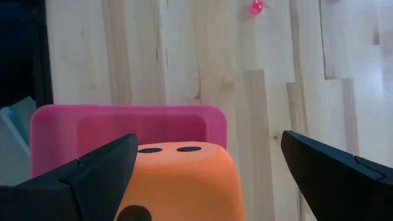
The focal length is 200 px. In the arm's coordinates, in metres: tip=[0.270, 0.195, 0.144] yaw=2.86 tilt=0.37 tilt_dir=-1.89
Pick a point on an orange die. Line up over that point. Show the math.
Orange die: at (178, 179)
Where the gripper would land: (202, 123)
Offset right in the image ≈ -0.019 m
Offset up in the image ≈ -0.018 m
Image right, in the arm's axes = (cos(yaw), sin(yaw)) = (cos(2.86), sin(2.86)) = (-0.961, 0.278)
Image up, in the arm's axes = (-sin(yaw), cos(yaw)) = (-0.278, -0.961)
Move = offset right × image right + offset up × image up = -0.019 × (-0.961, 0.278) + (-0.018) × (-0.278, -0.961) = (0.023, 0.012) m
New position = tip + move = (0.270, 0.195) + (0.023, 0.012) = (0.293, 0.207) m
Distance to move = √(0.023² + 0.012²) = 0.026 m
Lined up before the move (within 0.02 m)? 0.026 ≥ 0.02, so no
